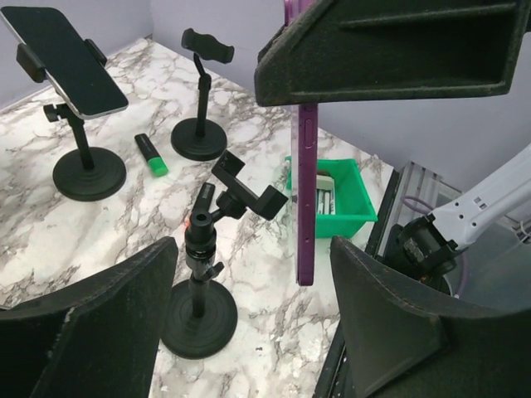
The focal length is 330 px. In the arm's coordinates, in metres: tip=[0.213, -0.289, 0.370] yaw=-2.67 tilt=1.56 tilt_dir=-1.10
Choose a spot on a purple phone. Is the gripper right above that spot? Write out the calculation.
Purple phone: pixel (303, 114)
Going straight down, the gripper lands at: (203, 387)
Error right in the image ≈ 0.009 m
Error up in the image ≈ 0.027 m
Image right, in the arm's axes = (cos(yaw), sin(yaw)) = (cos(-2.67), sin(-2.67)) = (-0.891, -0.454)
Image up, in the arm's axes = (-sin(yaw), cos(yaw)) = (0.454, -0.891)
Move = error right * image right + error up * image up = 0.009 * (-0.891, -0.454) + 0.027 * (0.454, -0.891) = (0.004, -0.028) m
New position = tip + move = (0.213, -0.289) + (0.004, -0.028) = (0.217, -0.317) m
Length of the move = sqrt(0.004^2 + (-0.028)^2) = 0.028 m
Lined up (within 0.02 m)? 0.028 >= 0.02, so no
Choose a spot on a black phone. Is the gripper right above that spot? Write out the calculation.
Black phone: pixel (80, 79)
Going straight down, the gripper lands at: (203, 387)
Error right in the image ≈ -0.191 m
Error up in the image ≈ 0.270 m
Image right, in the arm's axes = (cos(yaw), sin(yaw)) = (cos(-2.67), sin(-2.67)) = (-0.891, -0.454)
Image up, in the arm's axes = (-sin(yaw), cos(yaw)) = (0.454, -0.891)
Move = error right * image right + error up * image up = -0.191 * (-0.891, -0.454) + 0.270 * (0.454, -0.891) = (0.293, -0.154) m
New position = tip + move = (0.213, -0.289) + (0.293, -0.154) = (0.506, -0.443) m
Length of the move = sqrt(0.293^2 + (-0.154)^2) = 0.331 m
Lined up (within 0.02 m)? 0.331 >= 0.02, so no
